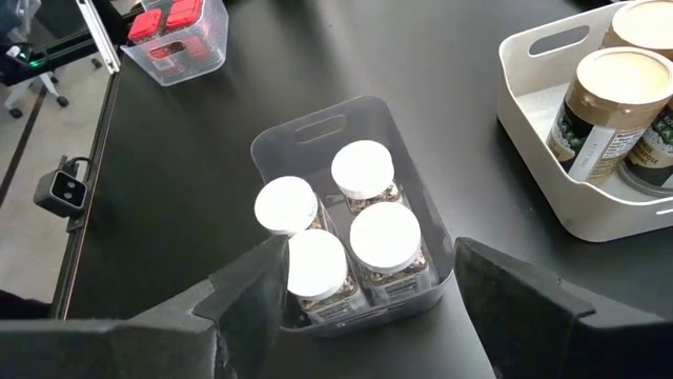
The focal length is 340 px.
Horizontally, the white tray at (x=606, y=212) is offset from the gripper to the right.
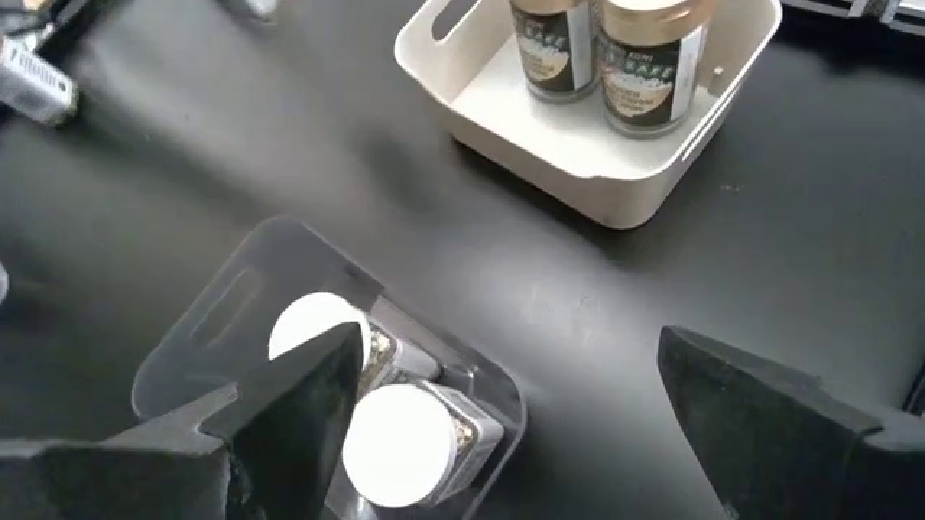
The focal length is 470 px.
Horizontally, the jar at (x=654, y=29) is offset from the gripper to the right.
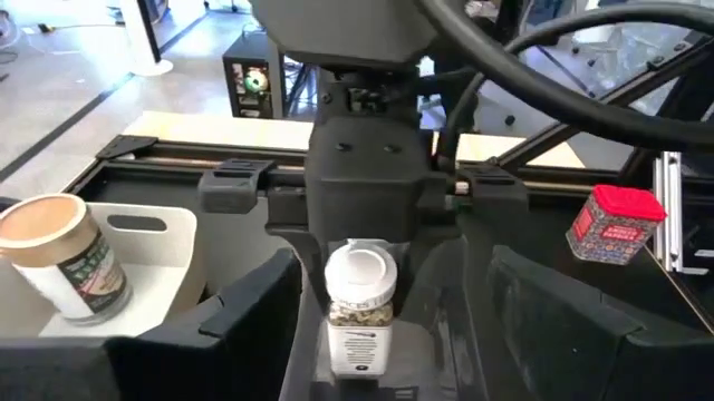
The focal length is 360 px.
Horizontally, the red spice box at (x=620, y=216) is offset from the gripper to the right.
